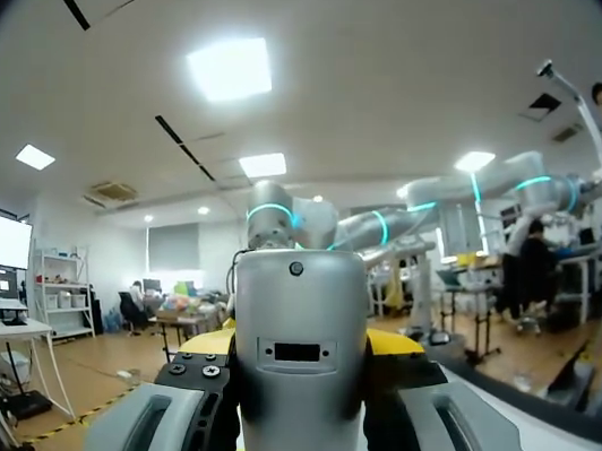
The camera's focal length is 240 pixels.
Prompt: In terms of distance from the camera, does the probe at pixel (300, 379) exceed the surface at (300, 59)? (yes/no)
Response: no

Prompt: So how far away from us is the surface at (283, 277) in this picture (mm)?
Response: 77 mm or so.

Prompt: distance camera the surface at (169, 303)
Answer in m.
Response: Maybe 1.873 m.

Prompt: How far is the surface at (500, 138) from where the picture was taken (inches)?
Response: The camera is 103.5 in from the surface at (500, 138).

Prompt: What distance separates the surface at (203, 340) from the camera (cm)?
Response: Looks like 8.3 cm.

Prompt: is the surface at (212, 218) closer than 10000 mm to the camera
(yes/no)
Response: yes

